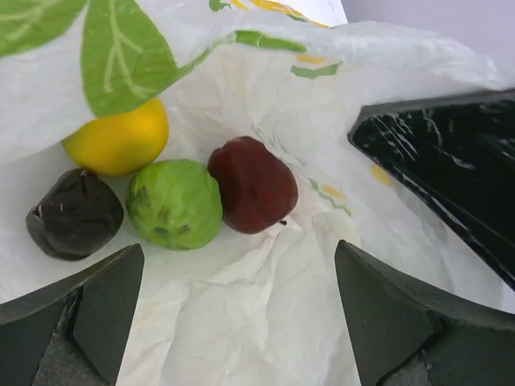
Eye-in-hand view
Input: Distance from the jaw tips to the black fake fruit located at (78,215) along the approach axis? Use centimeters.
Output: 5.2 cm
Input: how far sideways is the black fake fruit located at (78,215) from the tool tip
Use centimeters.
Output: left by 10.0 cm
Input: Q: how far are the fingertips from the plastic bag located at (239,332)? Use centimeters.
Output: 21.1 cm
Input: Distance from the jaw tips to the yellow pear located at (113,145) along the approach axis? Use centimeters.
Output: 9.8 cm
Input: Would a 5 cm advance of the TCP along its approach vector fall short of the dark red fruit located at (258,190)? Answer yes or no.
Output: yes
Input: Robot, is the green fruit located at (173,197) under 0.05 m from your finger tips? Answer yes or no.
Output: no
